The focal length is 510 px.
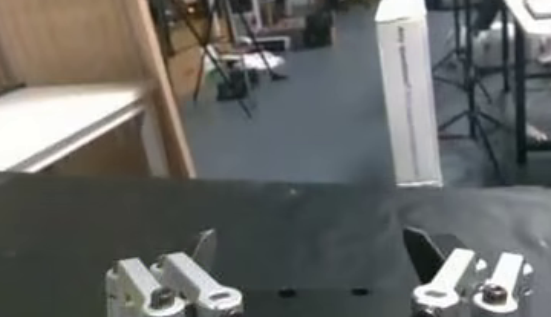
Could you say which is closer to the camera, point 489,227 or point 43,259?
point 489,227

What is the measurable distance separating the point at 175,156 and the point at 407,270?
104.3cm

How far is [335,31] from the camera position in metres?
5.863

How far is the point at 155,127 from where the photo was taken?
1454 millimetres

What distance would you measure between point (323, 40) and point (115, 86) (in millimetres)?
4243

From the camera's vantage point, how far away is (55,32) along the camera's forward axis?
168.2cm

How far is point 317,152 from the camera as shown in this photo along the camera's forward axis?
9.165ft

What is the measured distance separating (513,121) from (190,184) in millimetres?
2301

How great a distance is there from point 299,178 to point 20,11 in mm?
1435

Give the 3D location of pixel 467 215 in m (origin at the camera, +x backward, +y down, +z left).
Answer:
(-0.529, 0.059, -0.202)

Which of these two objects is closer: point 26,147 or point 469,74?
point 26,147

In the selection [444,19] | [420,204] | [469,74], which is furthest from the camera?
[444,19]

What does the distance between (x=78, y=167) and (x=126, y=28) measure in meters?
0.463

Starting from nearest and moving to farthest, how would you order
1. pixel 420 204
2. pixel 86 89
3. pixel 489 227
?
pixel 489 227
pixel 420 204
pixel 86 89

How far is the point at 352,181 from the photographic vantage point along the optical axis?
2410 mm

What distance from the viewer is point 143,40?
1.328 meters

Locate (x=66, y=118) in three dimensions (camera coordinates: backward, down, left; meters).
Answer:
(-1.226, -0.098, 0.505)

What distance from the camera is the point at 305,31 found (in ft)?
17.857

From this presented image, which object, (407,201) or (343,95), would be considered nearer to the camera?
(407,201)

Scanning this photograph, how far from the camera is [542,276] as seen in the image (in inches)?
16.89

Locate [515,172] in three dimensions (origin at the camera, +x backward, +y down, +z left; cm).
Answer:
(-210.8, 5.7, -101.3)

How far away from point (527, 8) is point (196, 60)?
11.447ft

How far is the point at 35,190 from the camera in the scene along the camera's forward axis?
79.7 centimetres
